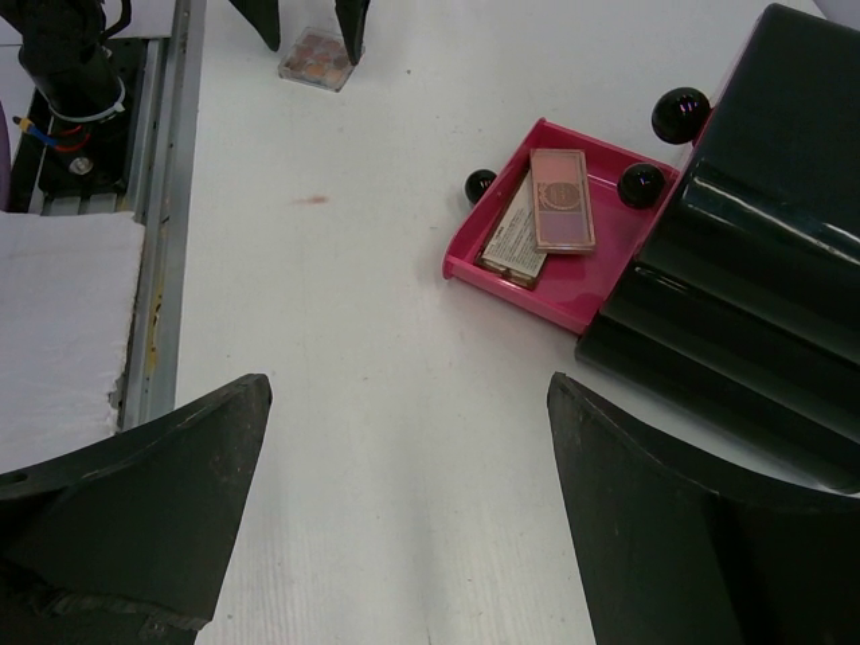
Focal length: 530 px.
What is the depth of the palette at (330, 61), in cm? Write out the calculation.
Real size ≈ 6.7 cm
Edges: (291, 51), (352, 67)
Size in the image = √((352 - 291)² + (67 - 51)²) = 63 px
Distance from the camera = focal length · real size / size in the image = 530 · 6.7 / 63 = 56.4 cm
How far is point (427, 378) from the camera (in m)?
0.382
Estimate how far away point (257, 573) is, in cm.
31.9
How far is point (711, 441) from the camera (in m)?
0.367
